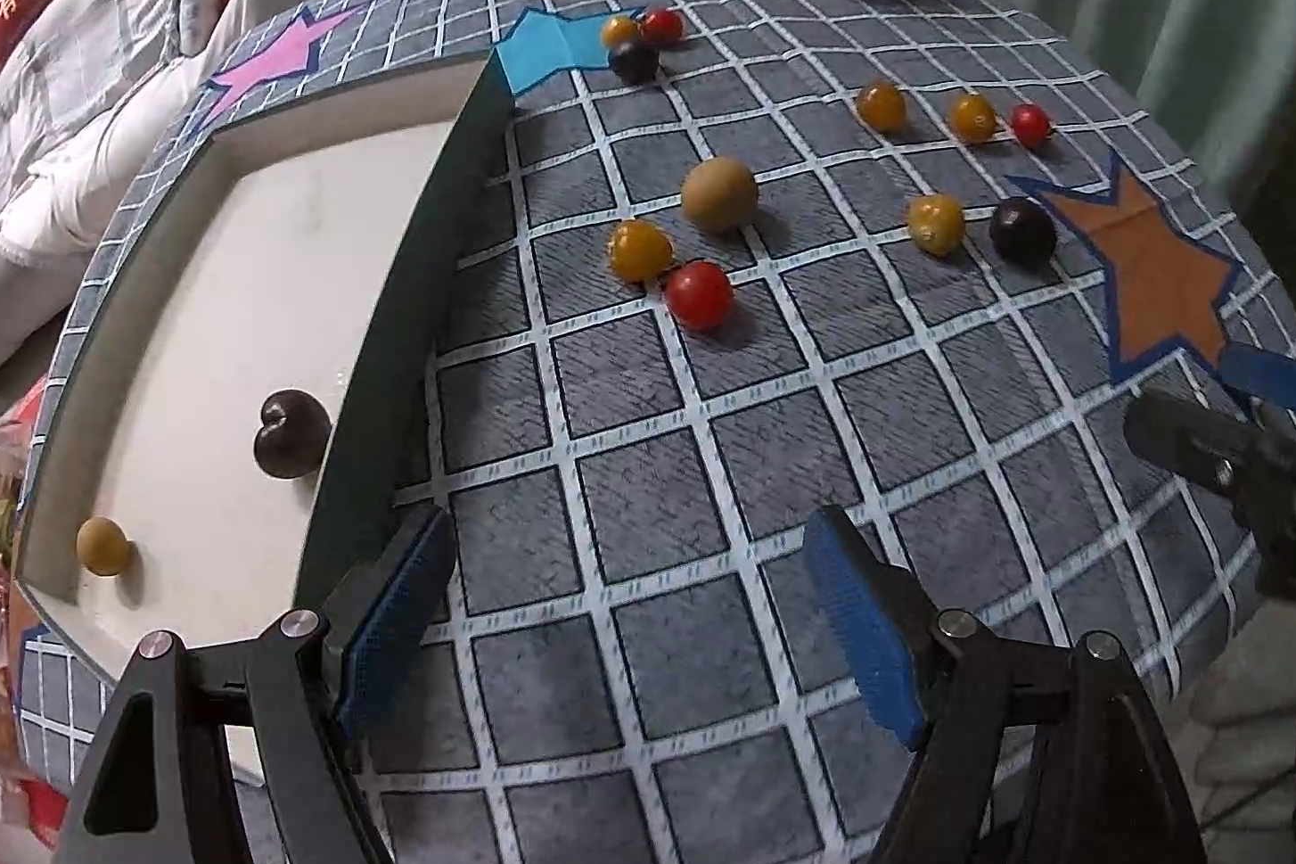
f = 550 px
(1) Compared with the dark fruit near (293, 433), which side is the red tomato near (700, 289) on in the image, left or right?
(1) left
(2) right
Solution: 2
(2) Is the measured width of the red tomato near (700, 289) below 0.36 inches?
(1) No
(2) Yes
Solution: 1
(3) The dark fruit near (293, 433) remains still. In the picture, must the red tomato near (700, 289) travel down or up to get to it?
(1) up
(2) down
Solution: 2
